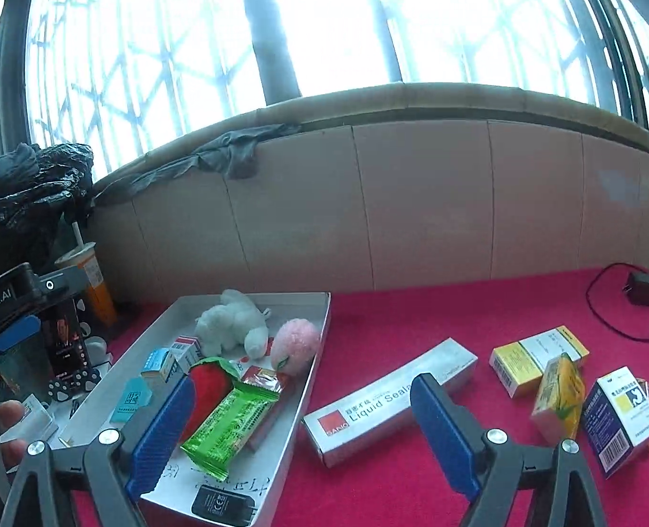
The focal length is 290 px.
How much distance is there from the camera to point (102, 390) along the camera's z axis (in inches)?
10.13

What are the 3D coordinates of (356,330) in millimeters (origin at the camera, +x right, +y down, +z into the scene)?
(42, 86, 374)

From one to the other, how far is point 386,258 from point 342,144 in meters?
0.179

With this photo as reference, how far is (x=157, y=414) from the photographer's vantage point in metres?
0.072

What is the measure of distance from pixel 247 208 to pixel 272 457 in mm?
343

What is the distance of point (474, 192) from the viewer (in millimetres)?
381

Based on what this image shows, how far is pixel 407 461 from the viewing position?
19.3cm

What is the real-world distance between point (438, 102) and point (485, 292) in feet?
0.965

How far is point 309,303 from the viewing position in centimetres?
39.8

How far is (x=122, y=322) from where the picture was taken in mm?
436

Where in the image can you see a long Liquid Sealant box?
(392,399)

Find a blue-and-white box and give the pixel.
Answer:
(625, 414)

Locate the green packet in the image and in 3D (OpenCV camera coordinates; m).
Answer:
(230, 419), at (-0.080, 0.133, 0.217)

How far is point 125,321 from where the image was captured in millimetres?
444

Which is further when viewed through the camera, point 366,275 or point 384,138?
point 366,275

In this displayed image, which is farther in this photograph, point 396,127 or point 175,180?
point 175,180

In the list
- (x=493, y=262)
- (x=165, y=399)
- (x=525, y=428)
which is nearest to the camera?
(x=165, y=399)

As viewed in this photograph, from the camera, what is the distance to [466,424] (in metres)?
0.072

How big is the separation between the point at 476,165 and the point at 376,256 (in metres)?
0.208

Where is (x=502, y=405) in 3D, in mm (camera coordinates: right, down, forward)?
(175, 129, 219)
